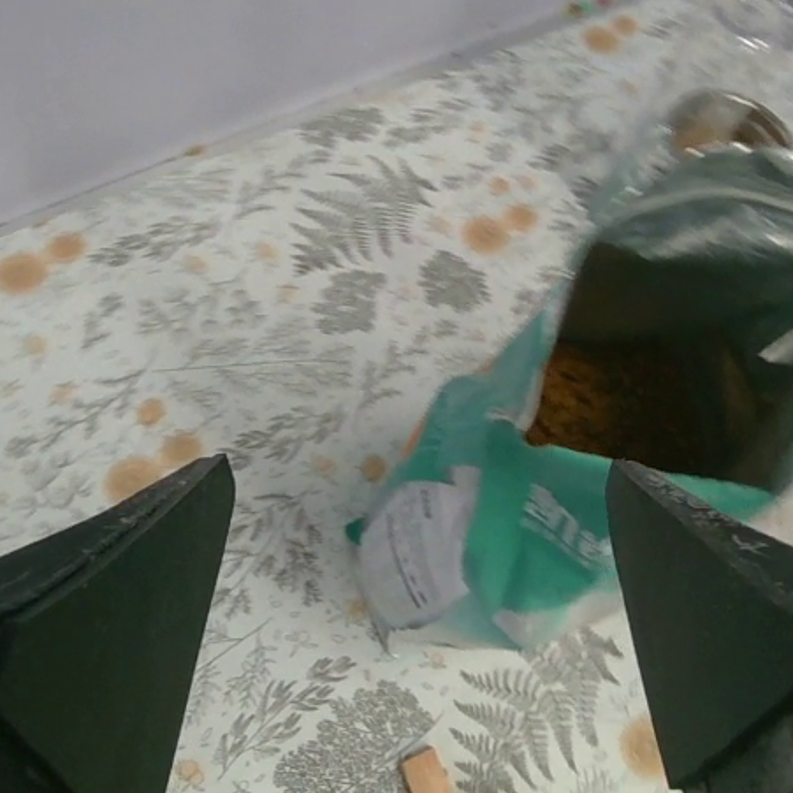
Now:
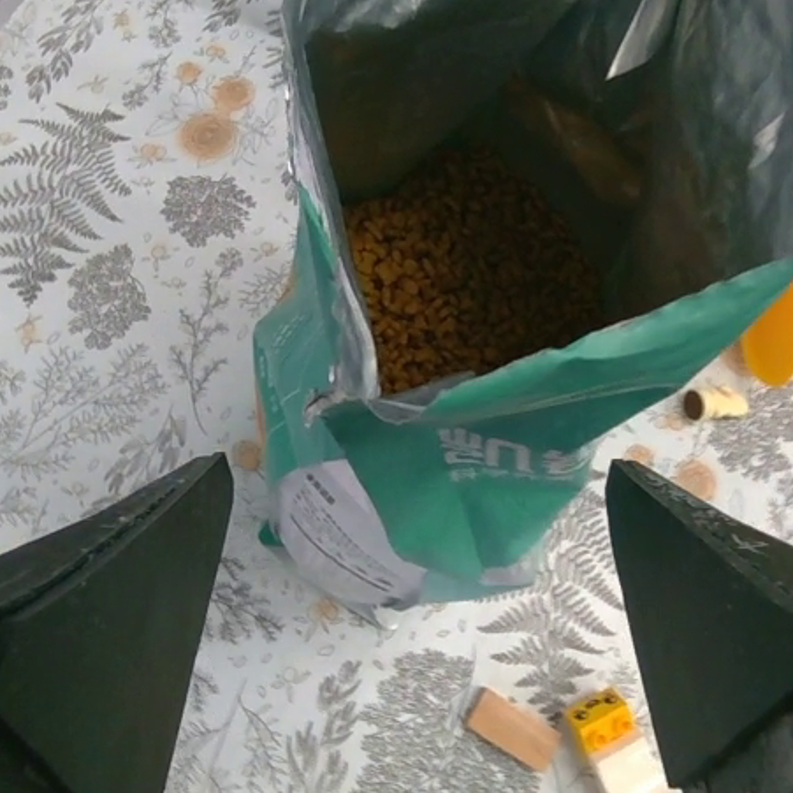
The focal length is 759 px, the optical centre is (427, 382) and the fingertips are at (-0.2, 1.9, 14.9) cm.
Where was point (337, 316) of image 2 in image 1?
[523, 393]
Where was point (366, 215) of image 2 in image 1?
[562, 352]
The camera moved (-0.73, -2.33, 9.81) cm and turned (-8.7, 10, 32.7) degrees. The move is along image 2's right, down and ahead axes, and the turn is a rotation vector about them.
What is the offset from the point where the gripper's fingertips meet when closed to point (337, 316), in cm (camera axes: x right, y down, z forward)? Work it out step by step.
Same point in image 1: (523, 393)
Lens distortion: small
With the camera's turn undone = (523, 393) rotated by (8.7, -10, -32.7) degrees = (356, 266)
Shift in y = 266 - 316 = -50 px
Pixels from centre = 266 - 382 = -116 px
Depth = (focal length × move down - pixels from centre × move ahead) / shift = (759 × (-2.33) - (-116) × 9.81) / (-50) = (-1768.47 - (-1137.96)) / (-50) = -630.51 / (-50) = 12.6 cm
Right of the camera = (x - centre x) × depth / focal length = (337 - 427) × 12.6 / 759 = -1.5 cm
Down from the camera = (y - centre y) × depth / focal length = (316 - 382) × 12.6 / 759 = -1.1 cm
From the fingertips = (right, down, depth) - fingertips = (-1.5, -1.1, 12.6) - (-0.2, 1.9, 14.9) = (-1.3, -3.0, -2.3) cm
Is that point where the fingertips would close? no
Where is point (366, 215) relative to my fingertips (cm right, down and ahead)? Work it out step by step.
Same point in image 1: (562, 352)
Lens distortion: small
With the camera's turn undone = (562, 352) rotated by (8.7, -10, -32.7) degrees = (366, 210)
Shift in y = 210 - 215 = -5 px, too small to triangulate
Depth by eye ≈ 26.0 cm
Right of the camera = (x - centre x) × depth / focal length = (366 - 427) × 26.0 / 759 = -2.1 cm
Down from the camera = (y - centre y) × depth / focal length = (215 - 382) × 26.0 / 759 = -5.7 cm
From the fingertips = (right, down, depth) - fingertips = (-2.1, -5.7, 26.0) - (-0.2, 1.9, 14.9) = (-1.9, -7.6, 11.1) cm
Is that point where the fingertips would close? no
